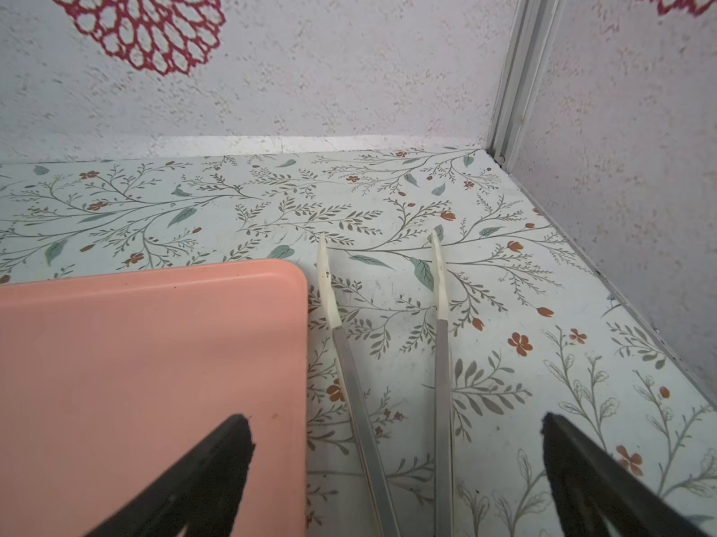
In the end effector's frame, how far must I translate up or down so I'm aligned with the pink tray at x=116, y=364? 4.7 cm down
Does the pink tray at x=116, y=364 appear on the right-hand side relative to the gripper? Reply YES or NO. NO
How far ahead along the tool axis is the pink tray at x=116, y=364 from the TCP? 7.7 cm
